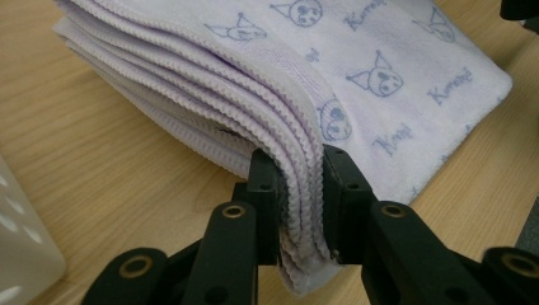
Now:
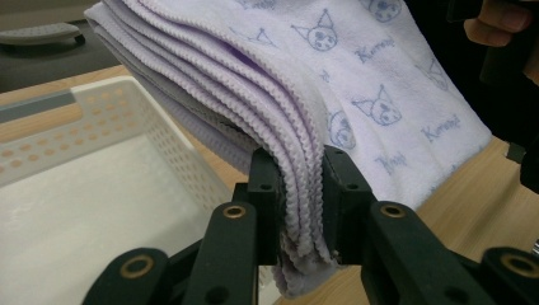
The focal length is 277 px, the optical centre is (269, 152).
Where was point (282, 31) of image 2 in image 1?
moved
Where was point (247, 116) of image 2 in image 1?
moved
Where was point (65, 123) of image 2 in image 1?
out of view
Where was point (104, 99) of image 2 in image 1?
out of view
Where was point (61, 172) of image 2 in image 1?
out of view
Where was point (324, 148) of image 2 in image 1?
moved
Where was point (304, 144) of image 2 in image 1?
moved
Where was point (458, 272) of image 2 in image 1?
on the gripper
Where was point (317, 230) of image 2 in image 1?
moved
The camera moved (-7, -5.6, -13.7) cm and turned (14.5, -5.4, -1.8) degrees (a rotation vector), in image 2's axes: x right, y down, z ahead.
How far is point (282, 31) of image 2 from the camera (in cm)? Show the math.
In image 1: it moved, so can't triangulate
Depth by eye ≈ 16.6 cm
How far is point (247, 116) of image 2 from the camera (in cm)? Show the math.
In image 1: it moved, so can't triangulate
Depth by eye ≈ 9.3 cm
